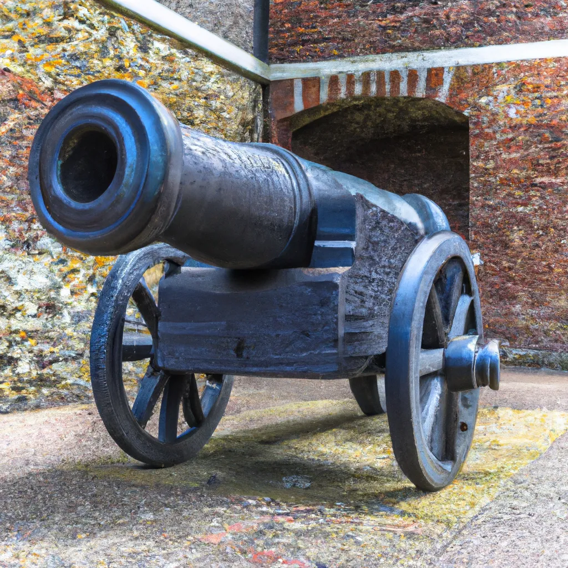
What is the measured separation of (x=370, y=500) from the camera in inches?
86.6

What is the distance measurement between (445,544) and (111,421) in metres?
1.19

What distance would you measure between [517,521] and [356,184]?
119 cm

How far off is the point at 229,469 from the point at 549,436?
1.42 meters

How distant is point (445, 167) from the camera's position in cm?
682

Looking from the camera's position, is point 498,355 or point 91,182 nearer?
point 91,182

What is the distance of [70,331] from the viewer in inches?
152

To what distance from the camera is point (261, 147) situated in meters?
2.16

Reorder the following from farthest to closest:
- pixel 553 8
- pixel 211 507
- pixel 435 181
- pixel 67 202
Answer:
pixel 435 181, pixel 553 8, pixel 211 507, pixel 67 202

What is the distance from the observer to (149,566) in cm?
159

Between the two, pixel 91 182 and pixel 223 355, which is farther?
pixel 223 355

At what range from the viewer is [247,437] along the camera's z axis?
3125mm

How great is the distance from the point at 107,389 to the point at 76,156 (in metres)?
0.96

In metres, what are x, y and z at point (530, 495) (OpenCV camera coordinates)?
(0.80, 0.69, 2.15)

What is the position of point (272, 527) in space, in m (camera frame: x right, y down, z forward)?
(-0.03, 0.69, 1.87)

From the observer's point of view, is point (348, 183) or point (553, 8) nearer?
point (348, 183)

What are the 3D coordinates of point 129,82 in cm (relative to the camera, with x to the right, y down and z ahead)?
(-37, -48, 157)

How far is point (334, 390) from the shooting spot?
4594 millimetres

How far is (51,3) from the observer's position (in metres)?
3.84

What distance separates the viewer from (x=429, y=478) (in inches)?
82.8

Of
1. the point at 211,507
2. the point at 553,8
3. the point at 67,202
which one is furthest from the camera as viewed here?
the point at 553,8

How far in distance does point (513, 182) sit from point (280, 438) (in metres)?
3.50

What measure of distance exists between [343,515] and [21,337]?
2.40 m
